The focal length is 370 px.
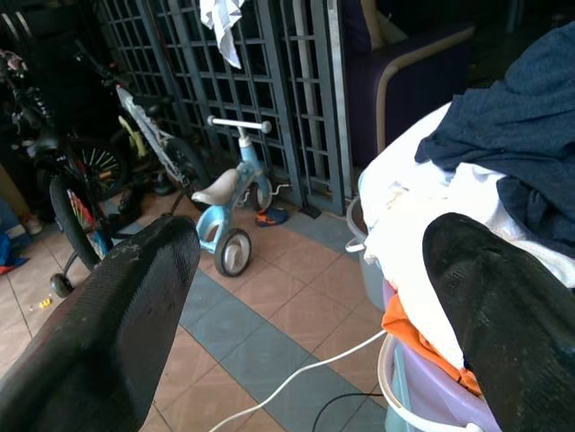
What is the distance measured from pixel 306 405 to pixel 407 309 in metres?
0.713

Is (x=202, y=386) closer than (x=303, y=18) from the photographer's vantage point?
Yes

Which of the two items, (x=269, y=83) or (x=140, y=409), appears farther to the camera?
(x=269, y=83)

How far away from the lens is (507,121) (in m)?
0.312

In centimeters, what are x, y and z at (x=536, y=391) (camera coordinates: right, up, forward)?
(4.2, -3.0, 6.2)

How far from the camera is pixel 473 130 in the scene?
0.300 m

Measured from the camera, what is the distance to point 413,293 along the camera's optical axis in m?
0.323

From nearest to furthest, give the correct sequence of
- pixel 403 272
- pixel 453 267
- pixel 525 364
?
1. pixel 525 364
2. pixel 453 267
3. pixel 403 272

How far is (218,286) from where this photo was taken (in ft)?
4.257

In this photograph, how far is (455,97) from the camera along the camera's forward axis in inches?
14.86

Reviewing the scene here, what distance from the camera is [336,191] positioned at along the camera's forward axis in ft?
4.630

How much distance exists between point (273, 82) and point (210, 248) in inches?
25.48

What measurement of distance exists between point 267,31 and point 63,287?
3.897 ft

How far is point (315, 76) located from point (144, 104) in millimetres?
772

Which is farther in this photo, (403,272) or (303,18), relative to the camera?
(303,18)

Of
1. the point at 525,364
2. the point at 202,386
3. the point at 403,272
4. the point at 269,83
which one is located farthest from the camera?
the point at 269,83

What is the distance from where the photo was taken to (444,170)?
315mm

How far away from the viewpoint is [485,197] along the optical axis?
0.886ft

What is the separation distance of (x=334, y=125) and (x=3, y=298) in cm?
147.7

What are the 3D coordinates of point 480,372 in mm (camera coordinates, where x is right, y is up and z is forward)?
(42, -34, 80)

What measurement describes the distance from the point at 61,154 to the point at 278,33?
3.032 ft

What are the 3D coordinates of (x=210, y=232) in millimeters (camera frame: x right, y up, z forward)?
(-310, -63, 1403)

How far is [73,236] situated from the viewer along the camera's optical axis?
1.152 m
